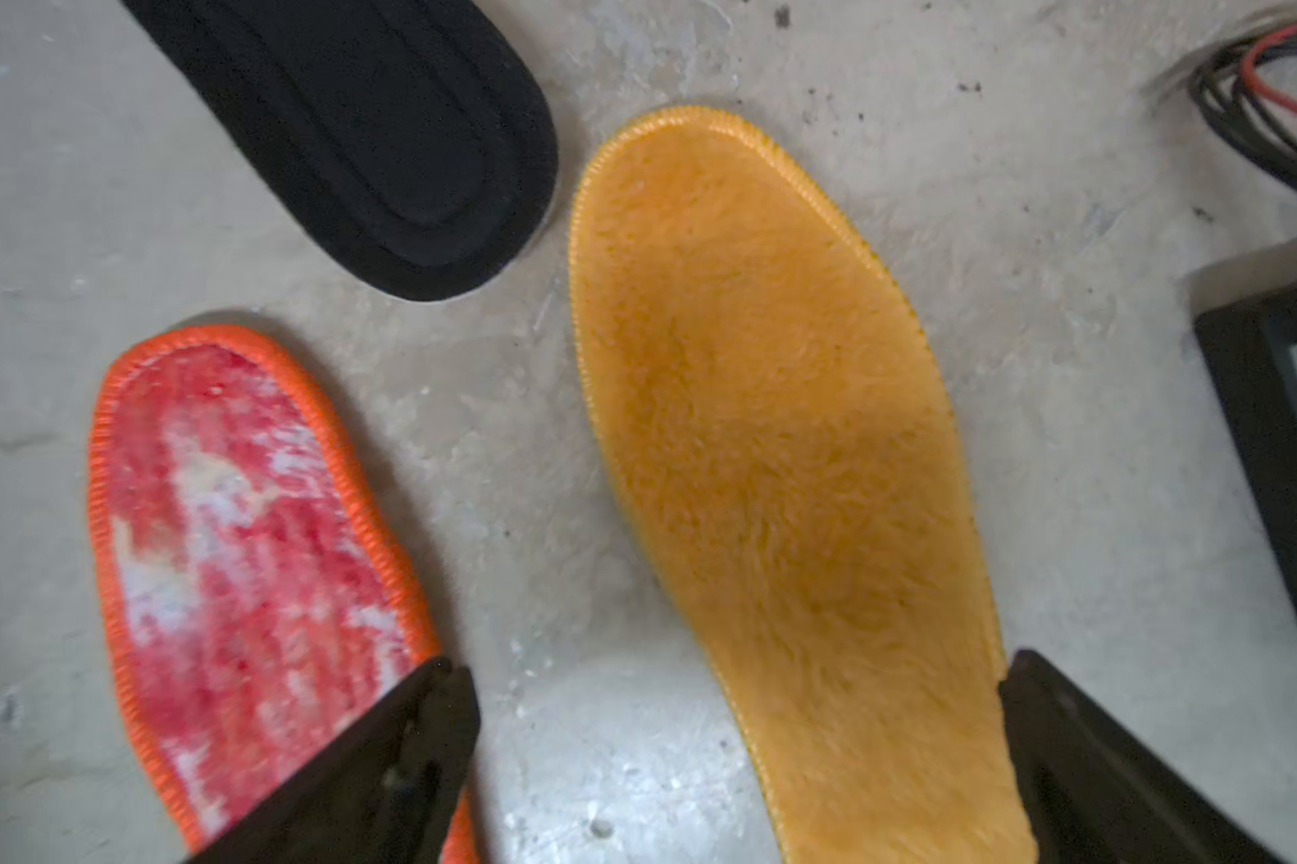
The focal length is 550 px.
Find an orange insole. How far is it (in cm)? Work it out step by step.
Location: (771, 418)
Endpoints: (647, 552), (959, 448)
Size in pixels = sqrt((959 - 647)^2 + (552 - 448)^2) = 329 px
Physical size: about 7.5 cm
Distance = focal length * physical size / size in pixels = 550 * 7.5 / 329 = 12.5 cm
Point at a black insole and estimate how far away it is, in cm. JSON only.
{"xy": [362, 79], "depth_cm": 14.1}
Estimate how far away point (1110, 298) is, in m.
0.132
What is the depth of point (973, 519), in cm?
12.7
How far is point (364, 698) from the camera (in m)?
0.126
